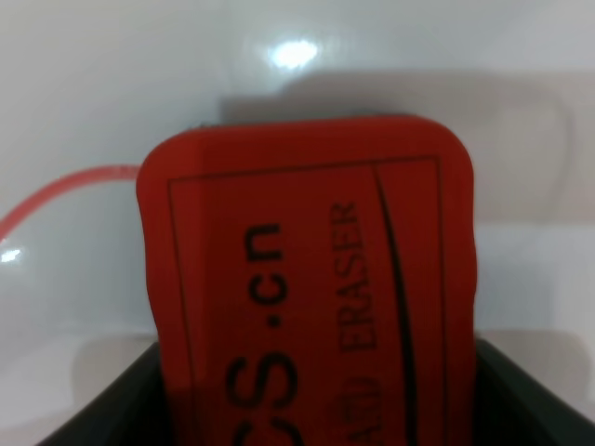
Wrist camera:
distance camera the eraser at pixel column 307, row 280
8.5 cm

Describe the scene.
A red board eraser with black printed text is seen close up against a glossy white surface. A curved red line runs from the left edge of the view to the eraser. Dark shapes, likely the gripper's fingers, show at the bottom on either side of it.

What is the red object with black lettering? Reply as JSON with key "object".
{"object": "board eraser"}

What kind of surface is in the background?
It is a smooth, glossy white surface with soft reflections, possibly a whiteboard.

